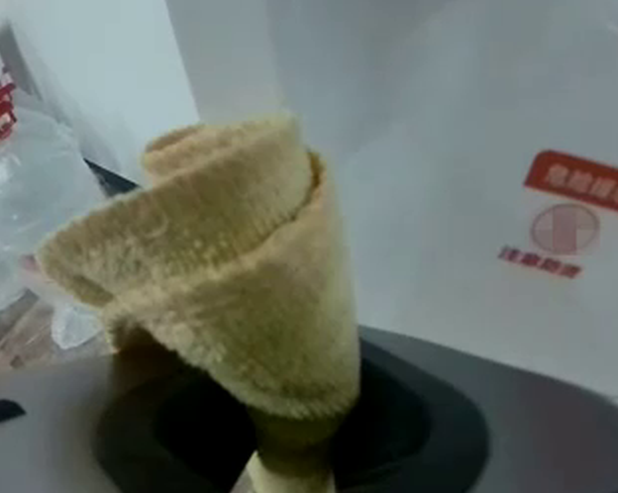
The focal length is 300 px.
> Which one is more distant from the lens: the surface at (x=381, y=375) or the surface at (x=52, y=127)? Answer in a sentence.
Comparing how far the surface at (x=381, y=375) and the surface at (x=52, y=127) are from the camera, the farther is the surface at (x=52, y=127).
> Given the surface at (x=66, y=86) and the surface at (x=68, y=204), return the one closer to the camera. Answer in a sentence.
Looking at the surface at (x=66, y=86) and the surface at (x=68, y=204), what sits nearer the lens is the surface at (x=68, y=204).
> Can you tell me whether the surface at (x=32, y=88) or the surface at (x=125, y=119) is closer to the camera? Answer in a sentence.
When the surface at (x=32, y=88) and the surface at (x=125, y=119) are compared by distance to the camera, the closer is the surface at (x=125, y=119).
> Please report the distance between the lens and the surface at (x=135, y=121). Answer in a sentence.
The camera is separated from the surface at (x=135, y=121) by 23 inches.
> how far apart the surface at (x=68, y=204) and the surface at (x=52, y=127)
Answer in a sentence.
The direct distance between the surface at (x=68, y=204) and the surface at (x=52, y=127) works out to 7 inches.
